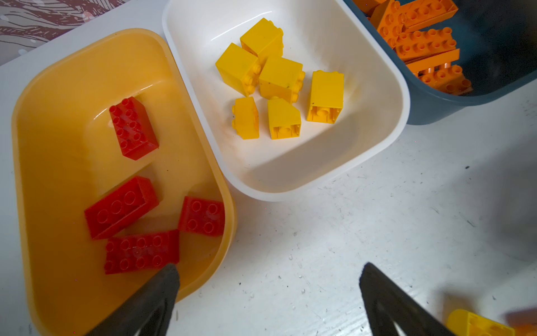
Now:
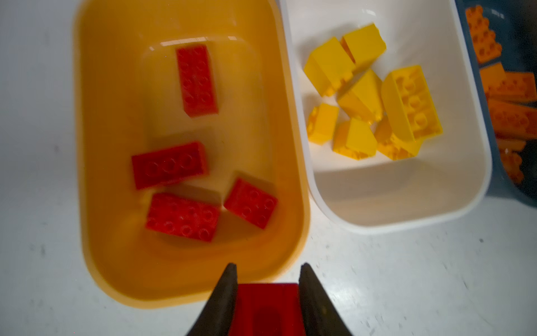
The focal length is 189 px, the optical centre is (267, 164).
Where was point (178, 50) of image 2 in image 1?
[109, 108]
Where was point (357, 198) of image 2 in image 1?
[309, 175]
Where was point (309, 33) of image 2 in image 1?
[221, 51]
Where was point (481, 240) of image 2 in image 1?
[466, 168]
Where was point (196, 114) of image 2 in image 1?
[138, 155]
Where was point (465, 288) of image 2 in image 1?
[471, 228]
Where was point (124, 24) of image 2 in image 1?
[63, 107]
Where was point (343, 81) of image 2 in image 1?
[254, 75]
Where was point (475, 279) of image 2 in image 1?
[478, 213]
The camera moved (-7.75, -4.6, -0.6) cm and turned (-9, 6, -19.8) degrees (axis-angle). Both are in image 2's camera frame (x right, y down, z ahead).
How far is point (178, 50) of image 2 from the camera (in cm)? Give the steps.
In image 1: (109, 108)
Lens distortion: small, but non-square pixels can throw off triangulation
Depth by eye ≈ 18.9 cm
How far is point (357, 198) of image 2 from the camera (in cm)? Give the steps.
In image 1: (309, 175)
Lens distortion: small
Corrected for the turn = (309, 175) rotated by (9, -6, 19.8) degrees = (288, 156)
Disparity in x = 288 - 357 = -69 px
Pixels from centre = 288 - 267 = 21 px
Depth = (focal length * move right - pixels from centre * move ahead) / disparity = (189 * (-7.75) - 21 * (-0.6)) / (-69) = (-1464.75 - (-12.6)) / (-69) = -1452.15 / (-69) = 21.0 cm
